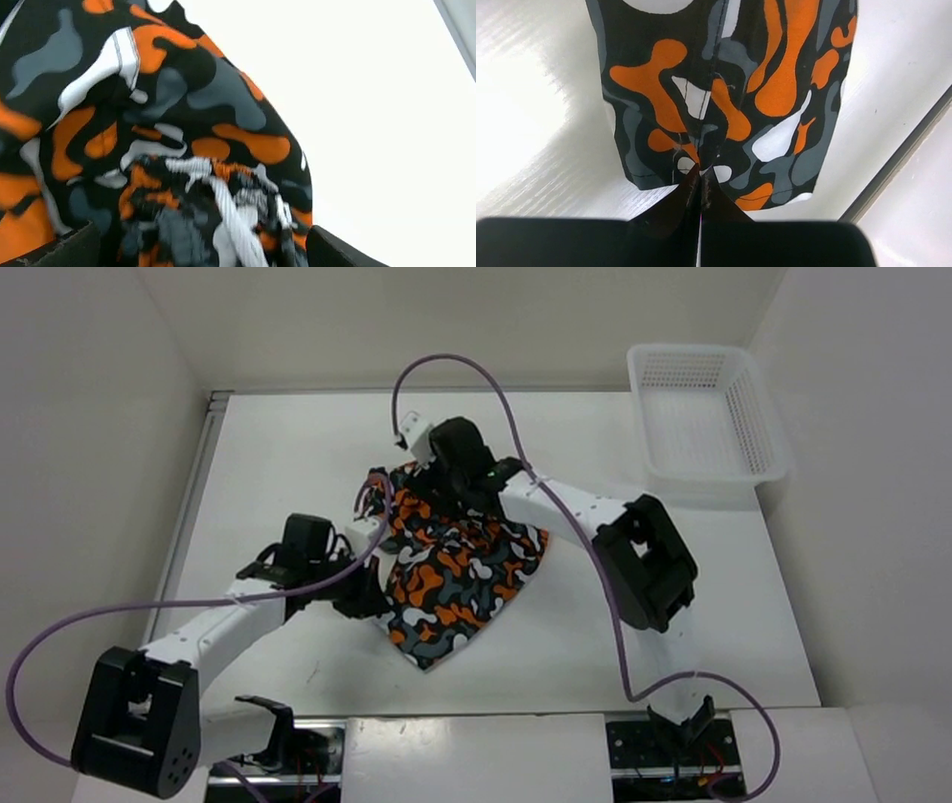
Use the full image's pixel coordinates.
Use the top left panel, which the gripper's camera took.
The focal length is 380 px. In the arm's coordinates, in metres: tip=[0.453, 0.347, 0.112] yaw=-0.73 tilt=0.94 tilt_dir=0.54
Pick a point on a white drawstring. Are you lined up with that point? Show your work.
White drawstring: pixel (239, 246)
Going straight down, the gripper lands at: (152, 215)
Gap right in the image ≈ 0.020 m
Gap up in the image ≈ -0.007 m
Image right, in the arm's axes = (cos(yaw), sin(yaw)) = (cos(-0.73), sin(-0.73)) = (0.745, -0.667)
Image up, in the arm's axes = (-sin(yaw), cos(yaw)) = (0.667, 0.745)
Move = gap right · image right + gap up · image up = 0.020 · (0.745, -0.667) + (-0.007) · (0.667, 0.745) = (0.010, -0.019) m
New position = tip + move = (0.453, 0.347) + (0.010, -0.019) = (0.463, 0.328) m
Length of the move = √(0.010² + (-0.019)²) = 0.021 m
Lined up (within 0.02 m)? 0.021 ≥ 0.02, so no
